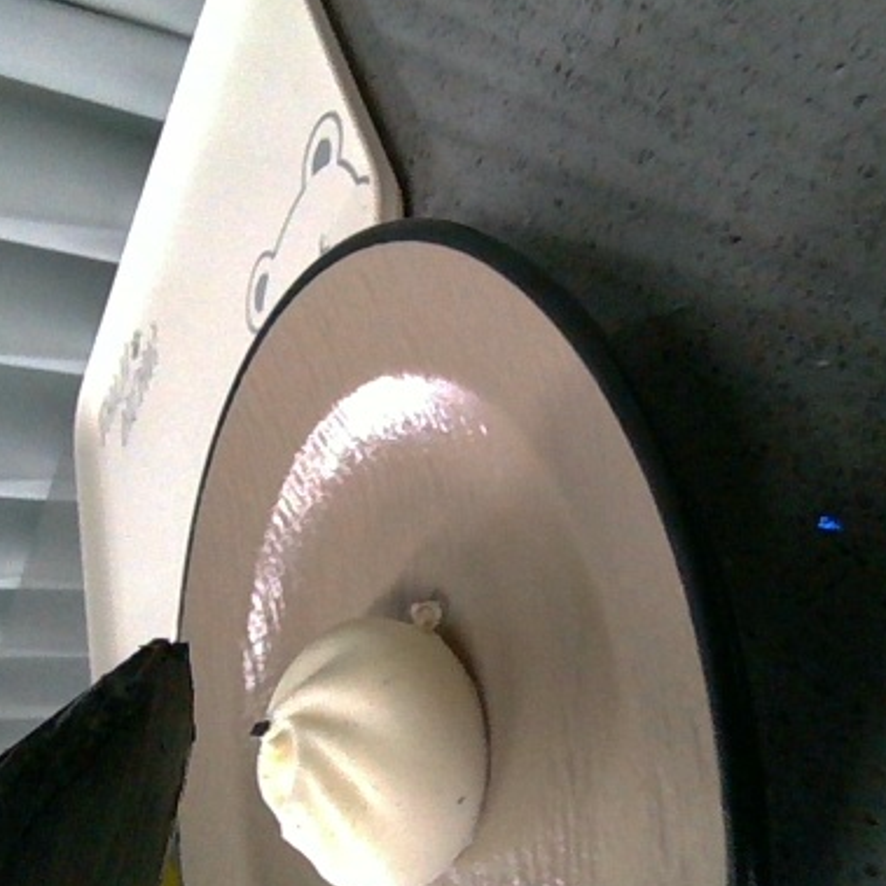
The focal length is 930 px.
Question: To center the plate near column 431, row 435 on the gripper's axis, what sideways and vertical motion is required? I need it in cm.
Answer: The gripper should go 1.7 centimeters to the left and 3.3 centimeters down.

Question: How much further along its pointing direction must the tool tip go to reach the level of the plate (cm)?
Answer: Around 11.3 centimeters to go.

